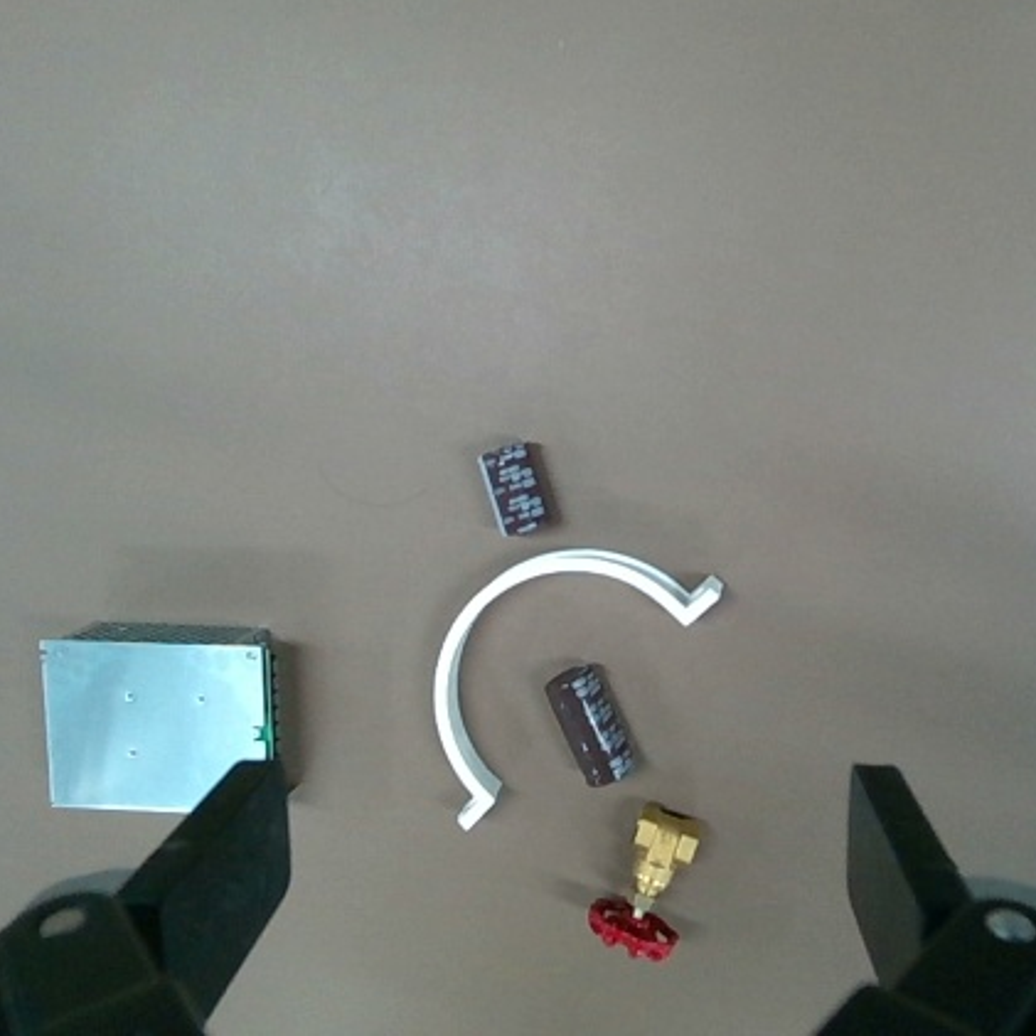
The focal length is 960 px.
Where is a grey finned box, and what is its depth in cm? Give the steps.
Pixel: (158, 709)
Edge pixels: (47, 717), (274, 717)
Apparent size = 274 - 47 = 227 px
True size ≈ 13.2 cm
Depth = focal length · true size / apparent size = 960 · 13.2 / 227 = 55.8 cm
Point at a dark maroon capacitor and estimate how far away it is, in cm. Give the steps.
Pixel: (579, 692)
Edge pixels: (568, 669), (617, 782)
Apparent size = √((617 - 568)² + (782 - 669)²) = 123 px
True size ≈ 6.7 cm
Depth = focal length · true size / apparent size = 960 · 6.7 / 123 = 52.3 cm
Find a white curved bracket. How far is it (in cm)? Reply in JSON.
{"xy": [628, 569], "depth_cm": 51.6}
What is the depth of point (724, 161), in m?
0.515
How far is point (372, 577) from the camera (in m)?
0.551
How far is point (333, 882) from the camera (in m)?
0.569
